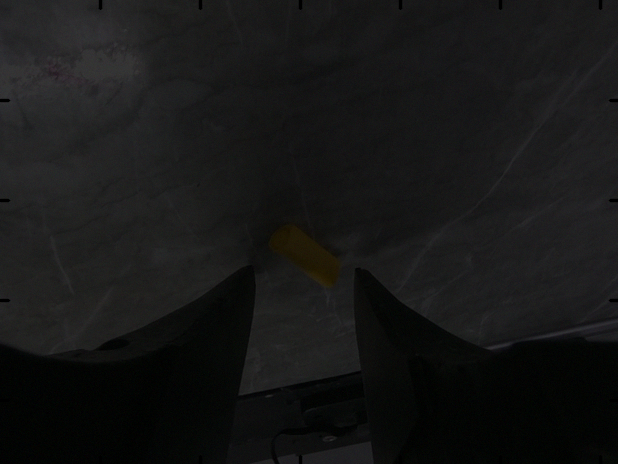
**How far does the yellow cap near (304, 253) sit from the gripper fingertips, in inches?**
0.5

